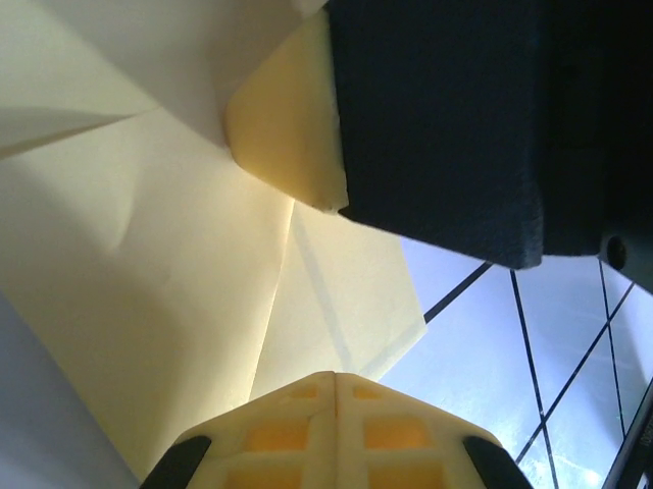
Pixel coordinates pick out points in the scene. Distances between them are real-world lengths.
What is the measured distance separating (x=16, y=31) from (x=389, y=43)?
2.63 inches

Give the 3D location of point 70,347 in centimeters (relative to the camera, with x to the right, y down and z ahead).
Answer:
(-5.0, 2.0, 7.9)

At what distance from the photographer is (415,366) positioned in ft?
0.471

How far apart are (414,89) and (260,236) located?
57 mm

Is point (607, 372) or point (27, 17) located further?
point (607, 372)

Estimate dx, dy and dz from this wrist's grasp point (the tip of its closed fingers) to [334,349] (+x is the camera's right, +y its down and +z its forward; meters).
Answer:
(0.001, -0.004, 0.026)

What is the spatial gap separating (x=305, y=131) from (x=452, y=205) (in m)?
0.029

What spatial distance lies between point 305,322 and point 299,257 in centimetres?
1.8

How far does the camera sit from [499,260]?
68 mm

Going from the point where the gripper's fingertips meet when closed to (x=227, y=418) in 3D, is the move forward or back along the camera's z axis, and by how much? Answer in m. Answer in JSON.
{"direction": "back", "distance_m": 0.023}

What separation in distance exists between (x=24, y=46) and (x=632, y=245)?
0.364 ft

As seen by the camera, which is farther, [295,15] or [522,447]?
[522,447]

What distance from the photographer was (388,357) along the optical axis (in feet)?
0.441

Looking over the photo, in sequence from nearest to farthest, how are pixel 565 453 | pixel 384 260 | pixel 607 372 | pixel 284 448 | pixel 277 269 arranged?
pixel 284 448 → pixel 277 269 → pixel 384 260 → pixel 565 453 → pixel 607 372

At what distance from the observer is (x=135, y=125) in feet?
0.277

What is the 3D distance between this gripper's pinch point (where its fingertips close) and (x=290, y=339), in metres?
0.022

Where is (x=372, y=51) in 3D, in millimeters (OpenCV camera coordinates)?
(7, -29, 60)

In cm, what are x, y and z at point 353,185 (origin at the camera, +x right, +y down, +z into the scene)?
(0.5, -1.1, 7.1)

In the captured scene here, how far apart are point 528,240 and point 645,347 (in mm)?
343

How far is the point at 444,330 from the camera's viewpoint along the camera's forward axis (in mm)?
153

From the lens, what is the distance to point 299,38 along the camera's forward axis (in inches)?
2.58

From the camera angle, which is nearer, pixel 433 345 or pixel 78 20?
pixel 78 20

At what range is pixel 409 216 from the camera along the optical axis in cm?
6.9

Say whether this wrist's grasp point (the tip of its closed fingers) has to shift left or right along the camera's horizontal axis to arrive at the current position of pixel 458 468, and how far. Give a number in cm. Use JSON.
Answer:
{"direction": "right", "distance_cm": 1.8}

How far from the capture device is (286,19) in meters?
0.106

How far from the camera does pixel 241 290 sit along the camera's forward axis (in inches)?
3.97

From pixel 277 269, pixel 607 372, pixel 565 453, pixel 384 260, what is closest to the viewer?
pixel 277 269
